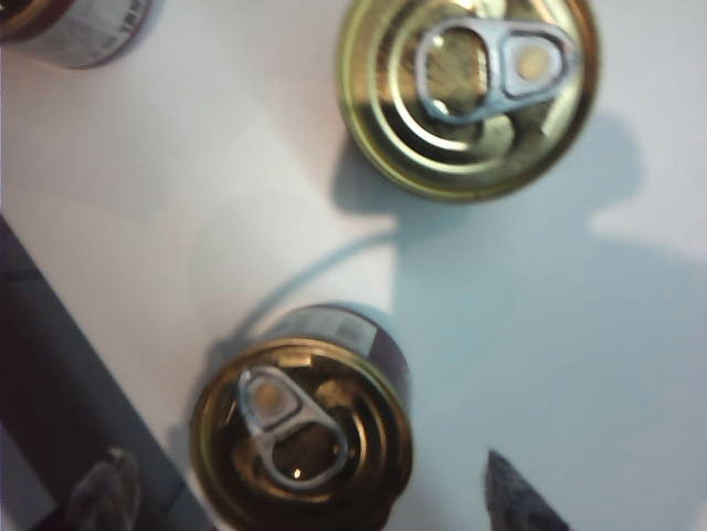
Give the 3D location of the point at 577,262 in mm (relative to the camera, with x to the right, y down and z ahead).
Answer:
(61, 0, 142)

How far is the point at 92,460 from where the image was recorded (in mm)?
172

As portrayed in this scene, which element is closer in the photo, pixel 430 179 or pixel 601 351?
pixel 430 179

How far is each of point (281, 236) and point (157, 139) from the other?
1.85 inches

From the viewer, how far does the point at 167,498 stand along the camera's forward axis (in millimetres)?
170

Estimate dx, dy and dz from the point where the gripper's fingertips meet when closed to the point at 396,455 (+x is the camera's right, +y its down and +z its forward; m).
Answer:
(0.017, 0.006, 0.017)

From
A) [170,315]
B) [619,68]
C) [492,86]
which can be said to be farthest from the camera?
[170,315]

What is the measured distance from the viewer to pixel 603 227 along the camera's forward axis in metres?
0.14

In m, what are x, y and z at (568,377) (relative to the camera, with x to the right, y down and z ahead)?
(0.061, 0.033, 0.147)

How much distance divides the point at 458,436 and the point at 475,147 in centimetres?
9.0

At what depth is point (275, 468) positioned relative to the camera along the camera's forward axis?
11.6 cm

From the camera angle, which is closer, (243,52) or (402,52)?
(402,52)

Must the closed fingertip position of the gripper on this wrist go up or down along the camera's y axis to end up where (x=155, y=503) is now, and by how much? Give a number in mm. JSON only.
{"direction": "down", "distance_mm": 44}

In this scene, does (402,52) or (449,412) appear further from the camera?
(449,412)

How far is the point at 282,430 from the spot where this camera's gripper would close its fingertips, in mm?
22

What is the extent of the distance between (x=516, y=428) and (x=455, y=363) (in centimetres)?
2.7

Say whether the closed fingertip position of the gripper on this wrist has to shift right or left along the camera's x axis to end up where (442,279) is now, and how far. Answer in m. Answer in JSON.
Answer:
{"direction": "right", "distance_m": 0.033}

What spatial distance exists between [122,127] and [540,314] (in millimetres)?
136

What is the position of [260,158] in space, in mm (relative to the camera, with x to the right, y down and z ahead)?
(-29, -31, 149)

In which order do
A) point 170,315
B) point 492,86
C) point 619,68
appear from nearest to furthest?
point 492,86 → point 619,68 → point 170,315

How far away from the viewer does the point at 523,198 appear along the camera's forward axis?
0.14 m

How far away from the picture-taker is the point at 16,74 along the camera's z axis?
15.5 centimetres

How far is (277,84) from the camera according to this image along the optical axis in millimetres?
145

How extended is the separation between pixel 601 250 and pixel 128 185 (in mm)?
141

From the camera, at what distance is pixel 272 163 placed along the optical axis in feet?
0.49

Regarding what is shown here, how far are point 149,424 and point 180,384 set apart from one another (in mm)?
19

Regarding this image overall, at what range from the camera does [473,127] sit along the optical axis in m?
0.11
